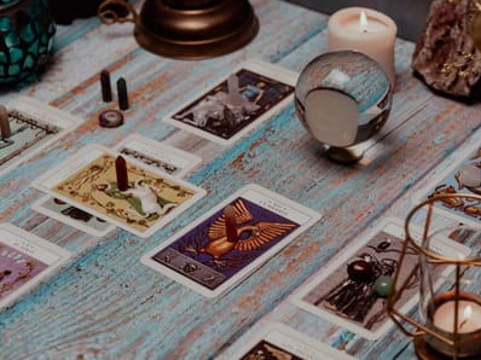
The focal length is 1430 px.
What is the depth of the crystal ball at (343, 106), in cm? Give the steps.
Endpoints: (343, 49), (343, 163)
Real span ≈ 9.4 cm
Apparent span = 163 - 49 = 114 px
Distance = focal length * real span / apparent span = 1430 * 9.4 / 114 = 117.9 cm
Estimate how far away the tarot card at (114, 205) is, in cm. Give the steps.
Endpoints: (35, 183), (205, 193)
Real span ≈ 14.2 cm
Apparent span = sqrt((205 - 35)^2 + (193 - 183)^2) = 170 px
Distance = focal length * real span / apparent span = 1430 * 14.2 / 170 = 119.4 cm
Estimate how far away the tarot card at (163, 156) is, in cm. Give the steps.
Endpoints: (120, 141), (193, 169)
Real span ≈ 6.8 cm
Apparent span = sqrt((193 - 120)^2 + (169 - 141)^2) = 78 px
Distance = focal length * real span / apparent span = 1430 * 6.8 / 78 = 124.7 cm
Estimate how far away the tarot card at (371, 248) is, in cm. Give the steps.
Endpoints: (300, 308), (400, 219)
Real span ≈ 10.3 cm
Apparent span = sqrt((400 - 300)^2 + (308 - 219)^2) = 134 px
Distance = focal length * real span / apparent span = 1430 * 10.3 / 134 = 109.9 cm
